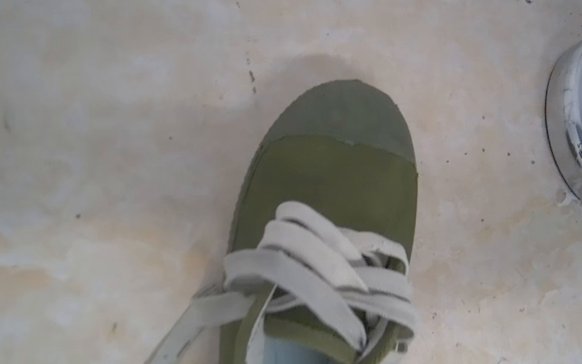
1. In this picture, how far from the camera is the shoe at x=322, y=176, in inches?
7.6 inches from the camera.
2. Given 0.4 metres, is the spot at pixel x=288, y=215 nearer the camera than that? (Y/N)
Y
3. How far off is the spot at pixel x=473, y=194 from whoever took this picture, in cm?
Looks like 27.0 centimetres.
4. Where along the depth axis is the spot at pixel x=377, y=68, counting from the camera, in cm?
Close to 27.6 centimetres.
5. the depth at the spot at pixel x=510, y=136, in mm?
About 291 millimetres.
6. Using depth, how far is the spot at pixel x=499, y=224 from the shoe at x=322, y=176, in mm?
About 158 millimetres.
